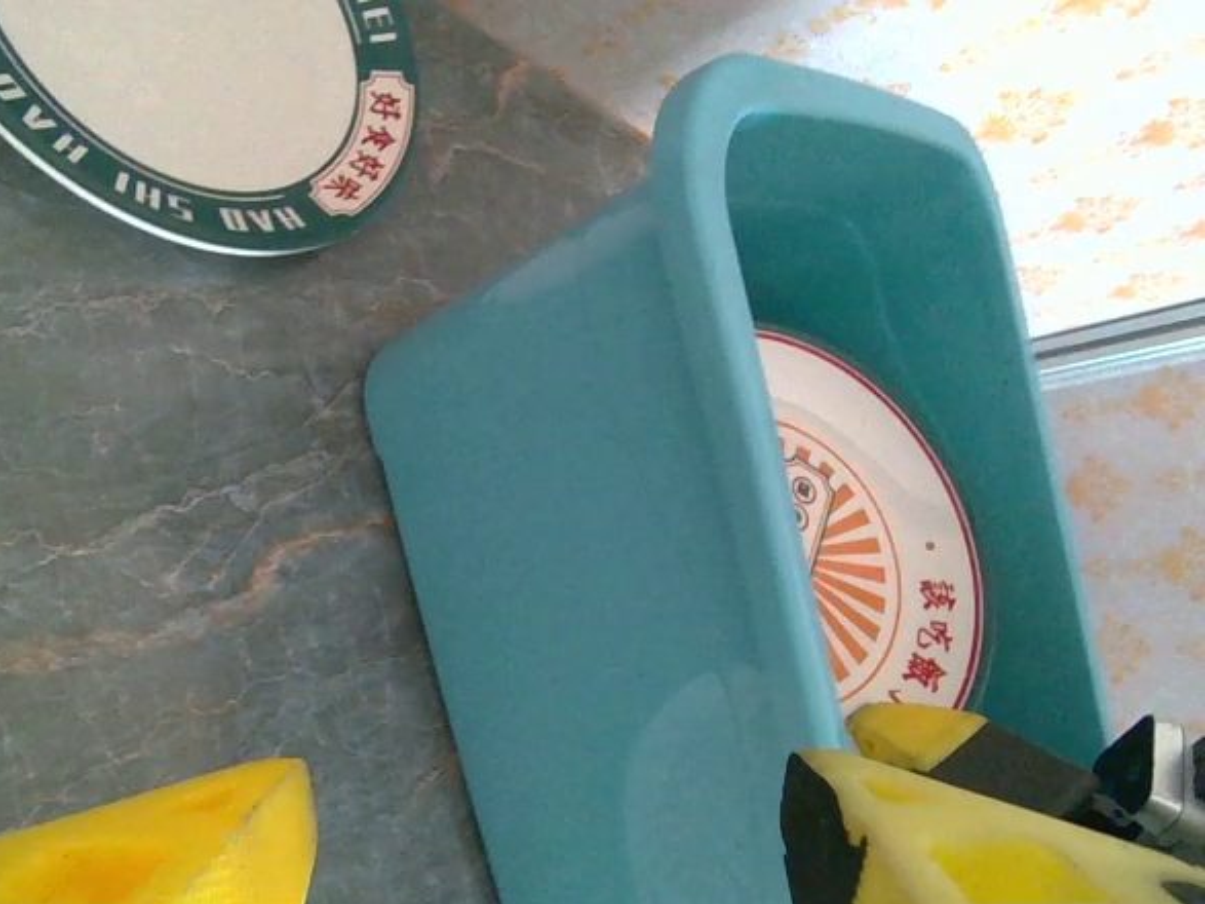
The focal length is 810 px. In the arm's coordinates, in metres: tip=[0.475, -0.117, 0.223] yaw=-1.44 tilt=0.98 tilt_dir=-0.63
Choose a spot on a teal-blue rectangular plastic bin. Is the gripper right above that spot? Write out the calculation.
Teal-blue rectangular plastic bin: pixel (590, 681)
Spot straight below the gripper: (60, 714)
Gap right in the image ~ 0.116 m
Gap up in the image ~ 0.008 m
Image right, in the arm's axes = (cos(yaw), sin(yaw)) = (cos(-1.44), sin(-1.44)) = (0.130, -0.991)
Image up, in the arm's axes = (-sin(yaw), cos(yaw)) = (0.991, 0.130)
Move = gap right * image right + gap up * image up = 0.116 * (0.130, -0.991) + 0.008 * (0.991, 0.130) = (0.023, -0.114) m
Goal = tip + move = (0.475, -0.117) + (0.023, -0.114) = (0.498, -0.231) m
Length of the move = sqrt(0.023**2 + (-0.114)**2) = 0.116 m
Lined up (within 0.02 m)? 0.116 >= 0.02, so no
